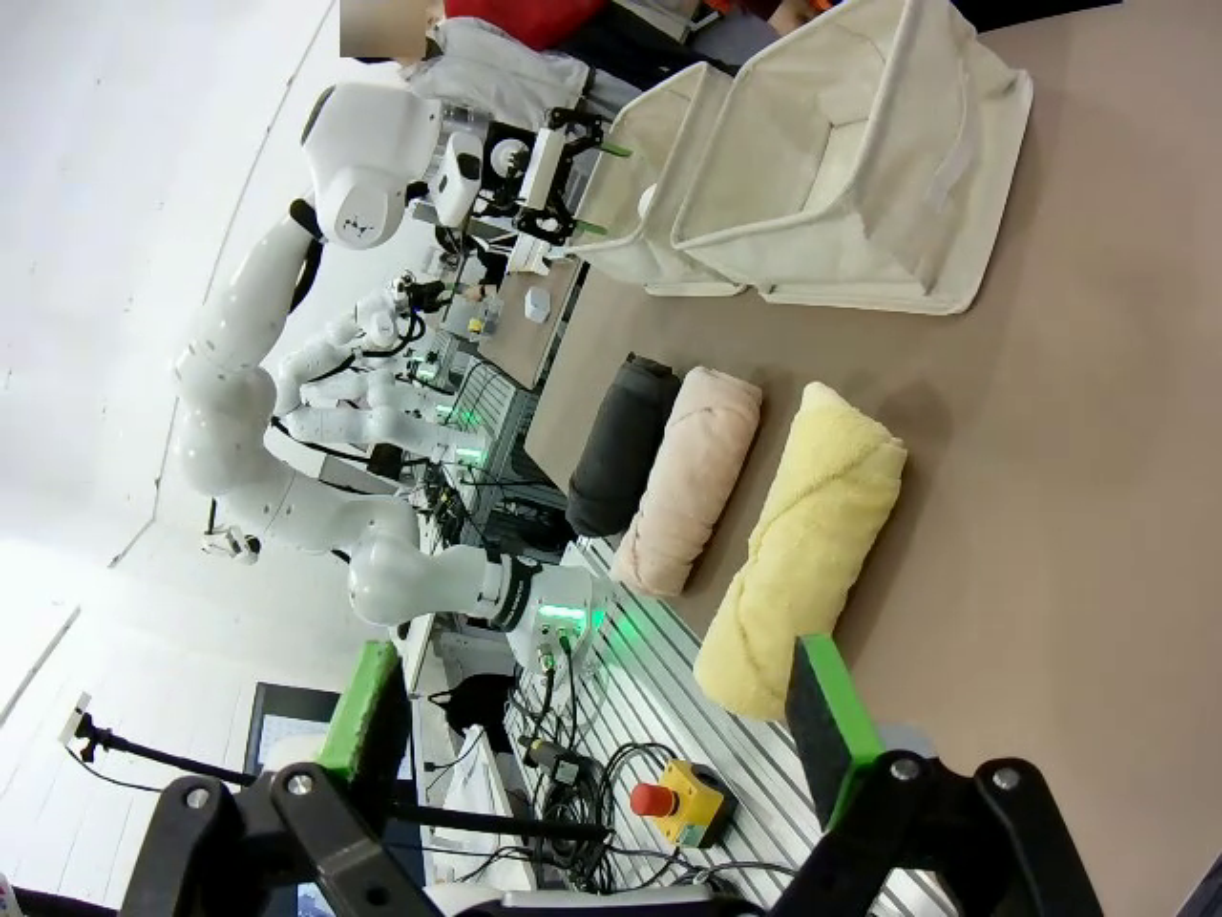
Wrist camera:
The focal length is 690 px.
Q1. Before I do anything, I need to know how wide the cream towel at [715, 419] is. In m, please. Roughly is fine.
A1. 0.07 m

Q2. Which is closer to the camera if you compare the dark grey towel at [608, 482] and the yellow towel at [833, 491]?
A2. The yellow towel.

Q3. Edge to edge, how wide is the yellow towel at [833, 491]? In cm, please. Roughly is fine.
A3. It measures about 8 cm.

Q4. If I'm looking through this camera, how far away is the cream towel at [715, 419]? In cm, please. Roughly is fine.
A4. Around 59 cm.

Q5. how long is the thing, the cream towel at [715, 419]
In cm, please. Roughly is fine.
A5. It's about 21 cm long.

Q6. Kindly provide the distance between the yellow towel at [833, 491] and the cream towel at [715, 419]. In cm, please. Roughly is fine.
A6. approx 18 cm

